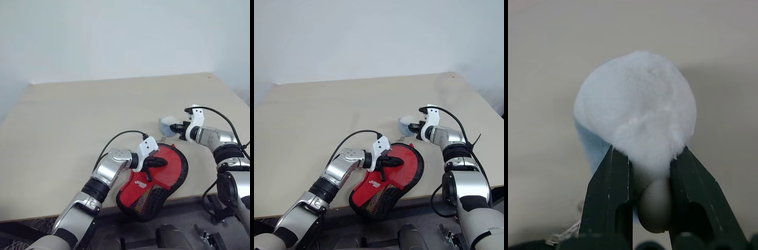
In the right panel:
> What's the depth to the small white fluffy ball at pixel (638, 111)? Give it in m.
Roughly 0.072 metres
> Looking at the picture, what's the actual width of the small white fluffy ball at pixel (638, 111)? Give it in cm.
Roughly 5.3 centimetres
